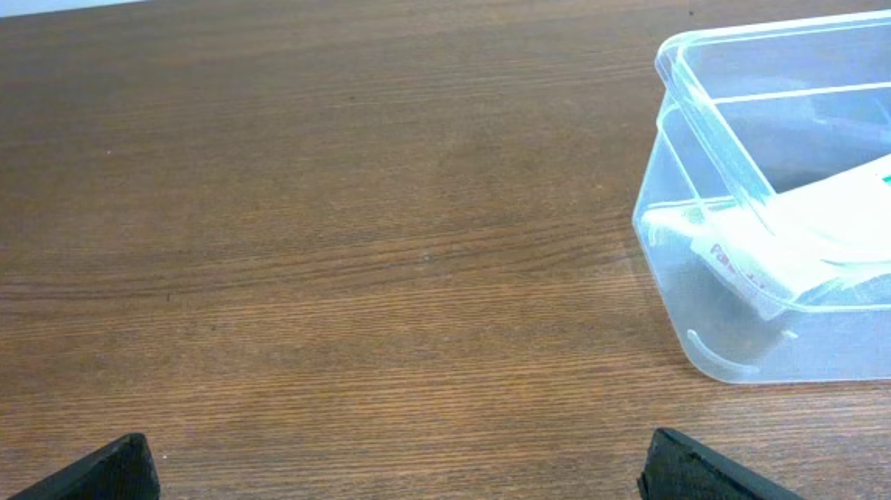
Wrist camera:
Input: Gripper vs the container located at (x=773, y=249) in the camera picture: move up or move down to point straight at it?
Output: up
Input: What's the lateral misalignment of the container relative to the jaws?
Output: 12.0 cm to the right
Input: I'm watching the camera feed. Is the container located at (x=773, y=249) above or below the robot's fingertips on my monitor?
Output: above
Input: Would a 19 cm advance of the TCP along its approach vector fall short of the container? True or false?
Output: false
